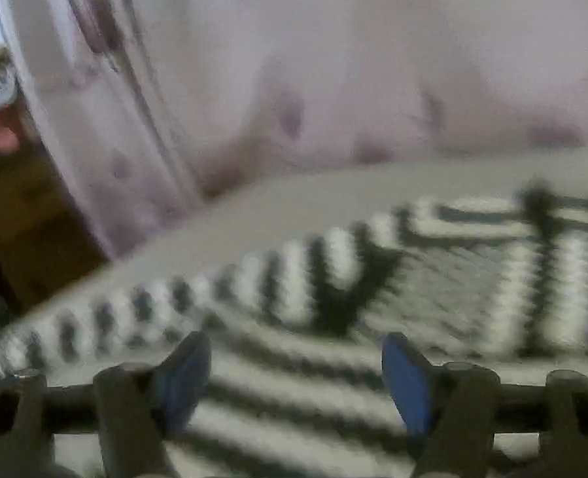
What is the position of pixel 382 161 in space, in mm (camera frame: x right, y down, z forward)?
(119, -104, 640)

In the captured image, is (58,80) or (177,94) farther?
(58,80)

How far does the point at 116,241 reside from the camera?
3.512 ft

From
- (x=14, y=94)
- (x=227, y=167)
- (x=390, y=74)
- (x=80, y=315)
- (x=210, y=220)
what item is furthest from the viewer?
(x=14, y=94)

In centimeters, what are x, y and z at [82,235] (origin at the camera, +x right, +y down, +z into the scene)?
(-49.0, -0.7, 104.8)

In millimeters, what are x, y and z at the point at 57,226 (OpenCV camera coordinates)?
(-540, -27, 1014)

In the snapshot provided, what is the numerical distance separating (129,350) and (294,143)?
0.434 m

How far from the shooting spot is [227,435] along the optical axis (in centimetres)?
24.9

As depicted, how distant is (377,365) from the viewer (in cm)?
25.8

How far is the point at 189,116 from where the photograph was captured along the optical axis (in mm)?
743

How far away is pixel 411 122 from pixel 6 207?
2.854 feet

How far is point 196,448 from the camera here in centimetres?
24.5

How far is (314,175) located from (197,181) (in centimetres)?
24.1

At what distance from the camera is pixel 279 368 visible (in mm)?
289

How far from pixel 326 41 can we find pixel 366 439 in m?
0.518

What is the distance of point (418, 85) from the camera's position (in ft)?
1.779

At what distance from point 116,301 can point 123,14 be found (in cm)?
48.9

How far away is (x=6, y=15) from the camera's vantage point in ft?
2.942

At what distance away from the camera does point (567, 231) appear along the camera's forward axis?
0.305 meters

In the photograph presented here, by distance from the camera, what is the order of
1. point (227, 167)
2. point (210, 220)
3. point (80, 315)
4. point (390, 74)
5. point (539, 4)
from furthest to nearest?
point (227, 167), point (210, 220), point (390, 74), point (80, 315), point (539, 4)

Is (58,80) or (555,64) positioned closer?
(555,64)

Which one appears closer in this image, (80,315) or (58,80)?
(80,315)

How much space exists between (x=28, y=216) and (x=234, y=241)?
0.671m
